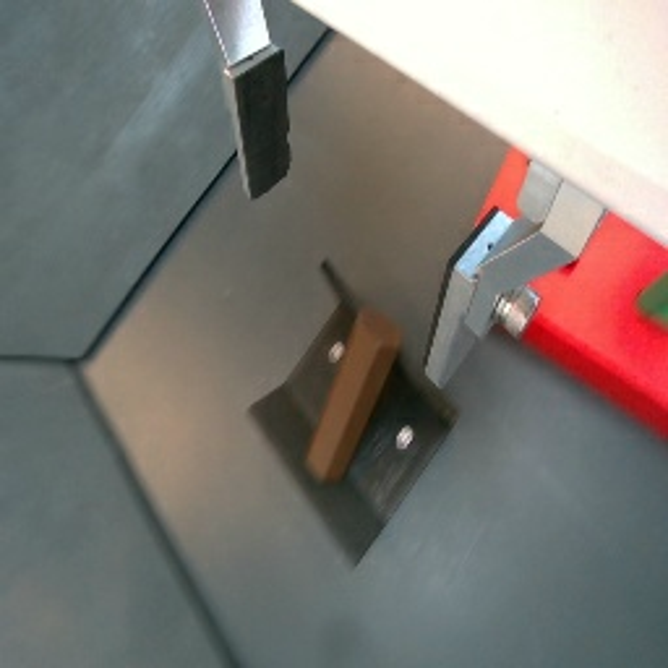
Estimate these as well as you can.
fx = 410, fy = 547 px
Question: Please determine how far apart the spot at 319,353 and the spot at 635,288 are.
a) 16.1 centimetres b) 22.6 centimetres
Answer: b

Question: From the camera, how far is the spot at 90,387?
a) 40.7 centimetres b) 78.1 centimetres
Answer: a

Question: In this photo, does the spot at 635,288 lie less than 10 centimetres from the point the shot was taken from?
a) Yes b) No
Answer: b

Question: Between the spot at 345,144 and the spot at 254,627, what's closest to the camera?
a) the spot at 345,144 b) the spot at 254,627
Answer: b

Question: Compute the depth of the spot at 319,353 in camera coordinates.
a) 34.8 centimetres b) 48.8 centimetres c) 24.8 centimetres d) 68.4 centimetres
Answer: a

Question: How far apart, point to point, are the spot at 421,121 and the spot at 90,387?
a) 167.1 centimetres b) 79.3 centimetres c) 352.0 centimetres d) 37.6 centimetres
Answer: d

